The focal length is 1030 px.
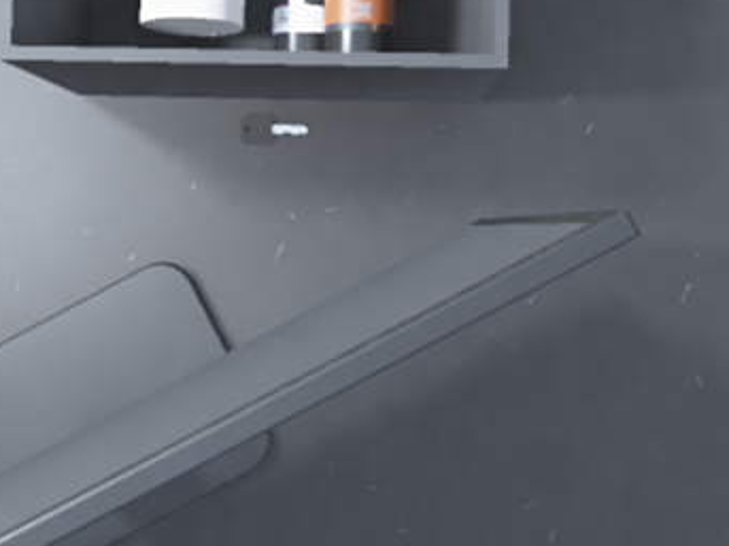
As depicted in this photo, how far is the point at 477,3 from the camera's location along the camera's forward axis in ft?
2.29

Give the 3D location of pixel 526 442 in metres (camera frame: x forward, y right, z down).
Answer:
(0.771, 0.118, 0.123)

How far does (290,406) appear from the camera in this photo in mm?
279

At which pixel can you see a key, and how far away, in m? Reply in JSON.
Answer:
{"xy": [264, 128], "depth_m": 0.759}

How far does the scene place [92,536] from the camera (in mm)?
767

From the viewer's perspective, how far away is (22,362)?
762mm

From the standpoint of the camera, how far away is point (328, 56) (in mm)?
591

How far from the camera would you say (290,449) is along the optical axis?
2.536ft

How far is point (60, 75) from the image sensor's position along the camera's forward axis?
0.66 metres

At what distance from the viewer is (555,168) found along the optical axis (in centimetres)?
76.2

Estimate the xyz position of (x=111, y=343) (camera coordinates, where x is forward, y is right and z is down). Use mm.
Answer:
(761, -187, 52)
